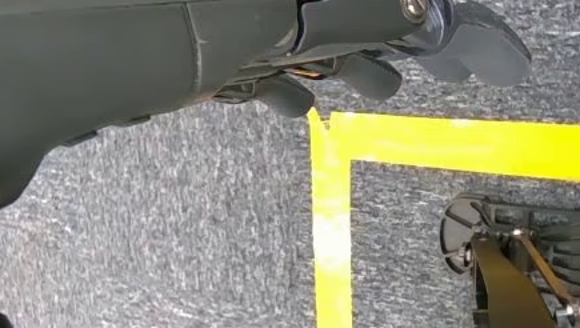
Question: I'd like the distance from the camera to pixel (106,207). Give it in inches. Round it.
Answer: It's roughly 44in from the lens.

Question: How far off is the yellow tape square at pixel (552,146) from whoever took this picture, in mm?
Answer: 611mm or so.

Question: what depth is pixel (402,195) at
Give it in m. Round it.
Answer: About 0.74m.

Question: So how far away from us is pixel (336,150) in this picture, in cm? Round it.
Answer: Looks like 79cm.

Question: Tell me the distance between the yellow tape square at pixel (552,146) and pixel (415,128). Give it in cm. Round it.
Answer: Straight line: 17cm.

